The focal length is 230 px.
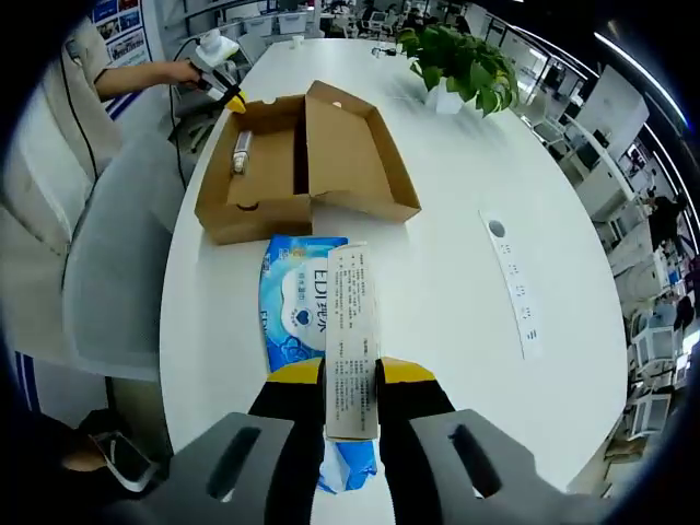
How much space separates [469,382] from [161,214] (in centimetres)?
59.3

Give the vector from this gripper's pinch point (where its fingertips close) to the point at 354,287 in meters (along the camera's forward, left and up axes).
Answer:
(0.003, 0.009, 0.039)

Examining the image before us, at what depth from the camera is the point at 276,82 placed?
59.1 cm

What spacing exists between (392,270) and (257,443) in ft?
0.962

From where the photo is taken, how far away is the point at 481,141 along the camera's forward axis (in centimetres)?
51.9

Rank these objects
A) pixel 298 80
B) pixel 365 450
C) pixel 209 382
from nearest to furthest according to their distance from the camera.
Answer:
1. pixel 365 450
2. pixel 209 382
3. pixel 298 80

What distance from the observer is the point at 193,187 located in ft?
1.196

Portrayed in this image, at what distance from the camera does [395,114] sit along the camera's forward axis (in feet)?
1.704

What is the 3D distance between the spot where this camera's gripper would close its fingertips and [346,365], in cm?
2.7

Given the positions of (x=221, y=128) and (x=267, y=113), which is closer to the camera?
(x=267, y=113)

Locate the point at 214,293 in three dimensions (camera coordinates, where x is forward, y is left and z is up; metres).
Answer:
(0.285, 0.194, -0.050)

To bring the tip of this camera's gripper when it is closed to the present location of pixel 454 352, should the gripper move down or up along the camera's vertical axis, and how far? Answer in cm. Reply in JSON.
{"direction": "down", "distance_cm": 7.5}

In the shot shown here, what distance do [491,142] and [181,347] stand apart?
2.816 feet

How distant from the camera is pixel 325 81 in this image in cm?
59.9

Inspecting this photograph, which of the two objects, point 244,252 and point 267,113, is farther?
point 267,113

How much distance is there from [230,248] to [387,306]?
0.809ft

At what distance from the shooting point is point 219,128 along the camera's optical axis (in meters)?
0.456

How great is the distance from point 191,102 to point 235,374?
6.284 ft

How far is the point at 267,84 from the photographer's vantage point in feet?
1.914

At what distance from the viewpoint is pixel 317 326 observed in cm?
24.2

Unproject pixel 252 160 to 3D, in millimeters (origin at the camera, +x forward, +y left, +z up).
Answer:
(398, 197, 195)

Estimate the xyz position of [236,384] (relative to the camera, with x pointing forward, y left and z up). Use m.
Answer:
(0.237, 0.147, -0.161)

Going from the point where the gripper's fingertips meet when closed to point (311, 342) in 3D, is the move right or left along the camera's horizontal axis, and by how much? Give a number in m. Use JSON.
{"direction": "left", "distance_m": 0.054}

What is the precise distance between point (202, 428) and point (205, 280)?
0.220 meters

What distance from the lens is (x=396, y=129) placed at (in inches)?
19.05

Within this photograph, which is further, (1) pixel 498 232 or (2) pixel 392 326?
(1) pixel 498 232

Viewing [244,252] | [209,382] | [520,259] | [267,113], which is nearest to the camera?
[209,382]
